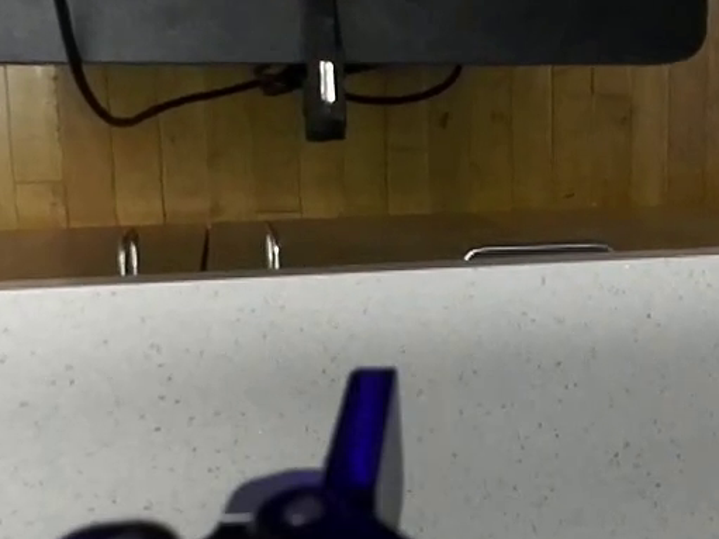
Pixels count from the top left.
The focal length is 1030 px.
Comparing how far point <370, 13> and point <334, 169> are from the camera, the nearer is point <370, 13>.
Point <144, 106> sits 1.28 m from the camera.
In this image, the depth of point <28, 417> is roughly 0.51 m.
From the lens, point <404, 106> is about 1.31 m away.
